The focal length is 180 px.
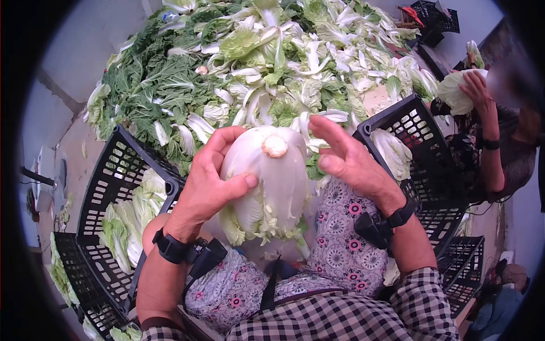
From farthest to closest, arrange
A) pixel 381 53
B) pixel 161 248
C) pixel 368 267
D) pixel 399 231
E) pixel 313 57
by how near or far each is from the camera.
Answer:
pixel 381 53 > pixel 313 57 > pixel 368 267 > pixel 399 231 > pixel 161 248

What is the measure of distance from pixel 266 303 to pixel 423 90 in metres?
1.195

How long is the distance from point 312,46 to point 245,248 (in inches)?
33.14

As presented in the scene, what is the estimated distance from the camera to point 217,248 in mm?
207

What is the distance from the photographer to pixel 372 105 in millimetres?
720

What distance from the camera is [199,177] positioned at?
0.174 metres

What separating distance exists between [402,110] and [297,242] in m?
0.611

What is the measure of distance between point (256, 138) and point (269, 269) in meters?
0.546

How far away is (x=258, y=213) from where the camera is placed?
0.768ft

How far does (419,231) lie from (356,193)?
0.134m

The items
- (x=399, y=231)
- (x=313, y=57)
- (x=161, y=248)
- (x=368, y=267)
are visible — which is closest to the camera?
(x=161, y=248)

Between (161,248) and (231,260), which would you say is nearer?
(161,248)

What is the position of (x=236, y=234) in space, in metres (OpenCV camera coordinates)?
(-0.085, 0.101, 0.272)

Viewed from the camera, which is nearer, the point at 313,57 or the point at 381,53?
the point at 313,57

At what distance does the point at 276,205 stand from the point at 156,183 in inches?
19.66

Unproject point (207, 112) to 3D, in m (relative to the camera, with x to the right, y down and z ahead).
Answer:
(-0.265, -0.206, 0.516)

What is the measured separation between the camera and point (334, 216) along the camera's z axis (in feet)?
0.988

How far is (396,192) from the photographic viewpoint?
213 mm

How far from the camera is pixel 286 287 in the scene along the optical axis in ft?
0.938

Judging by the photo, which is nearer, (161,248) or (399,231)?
(161,248)

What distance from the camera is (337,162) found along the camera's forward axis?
0.688 ft

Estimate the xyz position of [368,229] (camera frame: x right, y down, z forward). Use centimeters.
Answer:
(11.9, 8.1, 22.7)

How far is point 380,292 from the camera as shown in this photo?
27.7cm
